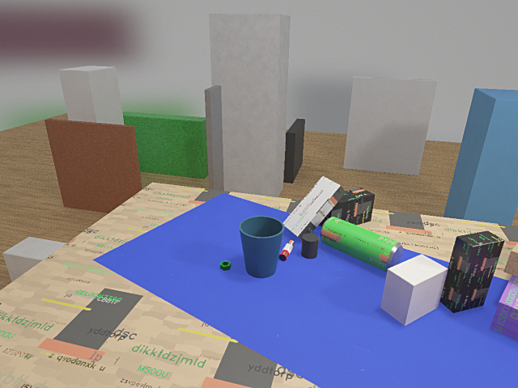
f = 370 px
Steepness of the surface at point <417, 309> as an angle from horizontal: 90 deg
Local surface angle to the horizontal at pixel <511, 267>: 76 deg
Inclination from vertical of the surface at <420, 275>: 90 deg
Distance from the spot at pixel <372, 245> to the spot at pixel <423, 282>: 127mm
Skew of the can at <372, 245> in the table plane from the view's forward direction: 47 deg
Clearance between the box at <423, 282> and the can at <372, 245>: 43mm
